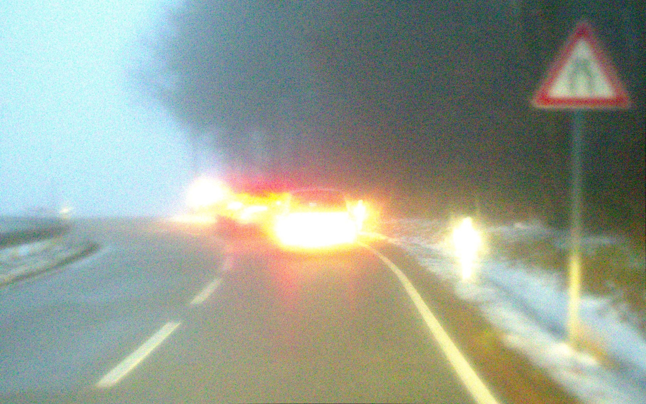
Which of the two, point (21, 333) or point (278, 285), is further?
point (278, 285)

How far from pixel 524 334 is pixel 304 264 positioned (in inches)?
449

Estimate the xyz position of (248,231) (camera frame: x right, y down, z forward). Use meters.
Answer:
(-2.15, 1.01, 34.35)

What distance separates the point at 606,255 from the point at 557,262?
133 cm

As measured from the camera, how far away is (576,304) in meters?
17.1

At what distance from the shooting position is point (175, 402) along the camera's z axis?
810cm

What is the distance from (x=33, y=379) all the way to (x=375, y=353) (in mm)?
3074

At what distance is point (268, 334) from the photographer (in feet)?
37.9

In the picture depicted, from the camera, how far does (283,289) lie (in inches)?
649

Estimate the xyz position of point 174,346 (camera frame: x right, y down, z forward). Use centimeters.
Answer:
(-140, 142, 1108)

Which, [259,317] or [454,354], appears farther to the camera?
[259,317]

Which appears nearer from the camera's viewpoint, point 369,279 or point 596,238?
point 369,279

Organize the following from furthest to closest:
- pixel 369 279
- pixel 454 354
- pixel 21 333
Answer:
pixel 369 279 > pixel 21 333 > pixel 454 354

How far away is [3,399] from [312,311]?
223 inches

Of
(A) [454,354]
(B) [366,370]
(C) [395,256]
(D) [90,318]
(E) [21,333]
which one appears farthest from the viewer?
(C) [395,256]

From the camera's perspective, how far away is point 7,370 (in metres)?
9.43

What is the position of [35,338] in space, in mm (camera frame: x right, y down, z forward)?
(-2877, 1406, 11604)

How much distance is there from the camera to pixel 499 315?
12.8 meters

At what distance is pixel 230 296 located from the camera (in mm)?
15992

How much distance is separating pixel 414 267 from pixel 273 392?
1126cm

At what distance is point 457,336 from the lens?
11.2 m

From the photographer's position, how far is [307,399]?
8.12 meters

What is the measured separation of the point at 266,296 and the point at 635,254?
732cm
